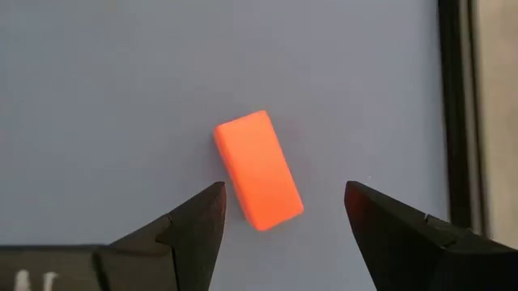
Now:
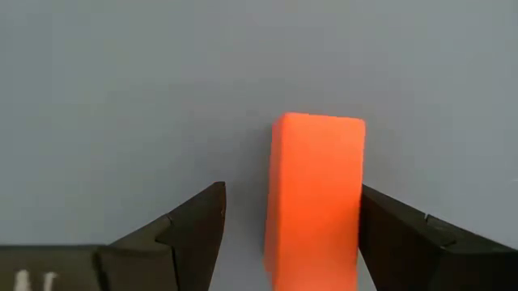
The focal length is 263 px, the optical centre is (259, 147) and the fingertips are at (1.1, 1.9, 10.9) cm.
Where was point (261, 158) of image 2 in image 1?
[211, 165]
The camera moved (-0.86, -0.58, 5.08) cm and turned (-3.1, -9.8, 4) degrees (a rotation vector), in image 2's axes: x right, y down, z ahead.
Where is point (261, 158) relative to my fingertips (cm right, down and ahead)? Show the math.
Same point in image 1: (211, 165)
Lens distortion: small
With the camera's turn undone = (211, 165) rotated by (3.1, 9.8, -4) degrees = (257, 152)
Parallax in y = 152 - 158 = -6 px, too small to triangulate
Depth by eye: about 11.8 cm
Right of the camera = (x - centre x) * depth / focal length = (261 - 259) * 11.8 / 263 = 0.1 cm
Down from the camera = (y - centre y) * depth / focal length = (158 - 147) * 11.8 / 263 = 0.5 cm
Offset = (right, down, depth) - fingertips = (0.1, 0.5, 11.8) - (1.1, 1.9, 10.9) = (-1.0, -1.4, 0.9) cm
Is that point where the fingertips would close? maybe
